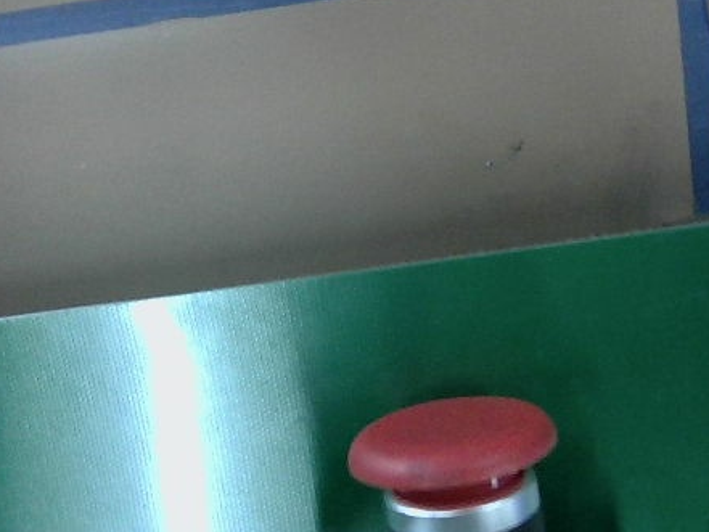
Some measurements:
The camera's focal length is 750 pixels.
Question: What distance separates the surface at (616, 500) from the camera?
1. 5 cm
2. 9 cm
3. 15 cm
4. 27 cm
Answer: 3.

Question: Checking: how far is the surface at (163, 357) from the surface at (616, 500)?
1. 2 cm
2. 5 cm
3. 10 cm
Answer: 3.

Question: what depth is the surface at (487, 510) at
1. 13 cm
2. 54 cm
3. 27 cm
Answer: 1.

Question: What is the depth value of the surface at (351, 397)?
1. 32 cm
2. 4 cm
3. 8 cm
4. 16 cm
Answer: 4.

